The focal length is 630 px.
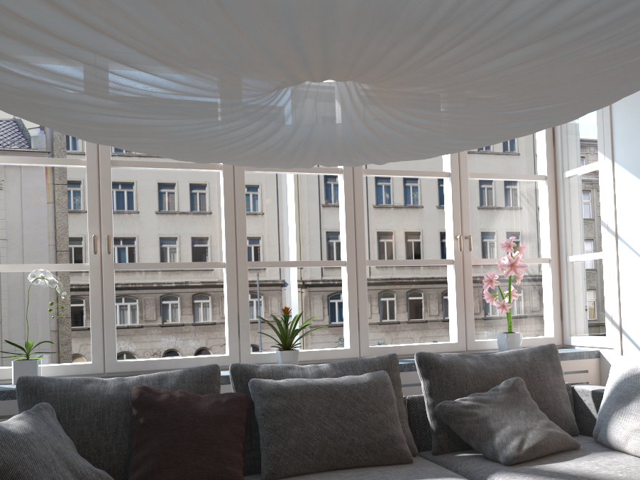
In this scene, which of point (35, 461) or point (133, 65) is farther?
point (35, 461)

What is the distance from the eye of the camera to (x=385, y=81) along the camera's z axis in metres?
0.98

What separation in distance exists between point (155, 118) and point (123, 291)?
59.0 meters

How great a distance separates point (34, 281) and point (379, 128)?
228 centimetres

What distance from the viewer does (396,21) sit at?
768 mm

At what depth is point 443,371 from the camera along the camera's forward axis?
2991 mm

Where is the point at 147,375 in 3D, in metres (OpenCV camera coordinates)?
(-0.74, 0.58, 2.68)

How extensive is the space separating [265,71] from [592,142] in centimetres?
5834

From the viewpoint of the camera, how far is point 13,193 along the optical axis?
56.0m

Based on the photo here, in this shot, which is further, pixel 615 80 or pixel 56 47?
pixel 615 80

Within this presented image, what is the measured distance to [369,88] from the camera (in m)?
1.15

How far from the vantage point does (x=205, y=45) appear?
0.81 m

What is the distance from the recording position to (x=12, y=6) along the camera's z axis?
0.75 meters

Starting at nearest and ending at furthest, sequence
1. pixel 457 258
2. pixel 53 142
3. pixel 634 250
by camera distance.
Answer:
pixel 634 250, pixel 457 258, pixel 53 142

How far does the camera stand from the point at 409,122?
119 cm

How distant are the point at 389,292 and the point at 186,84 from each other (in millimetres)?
52596

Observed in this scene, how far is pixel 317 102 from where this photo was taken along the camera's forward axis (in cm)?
121

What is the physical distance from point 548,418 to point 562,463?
50cm

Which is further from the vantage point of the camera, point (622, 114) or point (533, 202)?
point (533, 202)

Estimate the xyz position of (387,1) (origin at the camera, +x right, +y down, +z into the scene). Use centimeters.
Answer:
(8, -27, 73)

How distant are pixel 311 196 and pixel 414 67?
178 ft

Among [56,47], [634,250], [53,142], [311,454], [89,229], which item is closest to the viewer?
[56,47]

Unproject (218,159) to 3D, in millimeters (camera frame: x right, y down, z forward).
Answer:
(-226, -176, 1416)
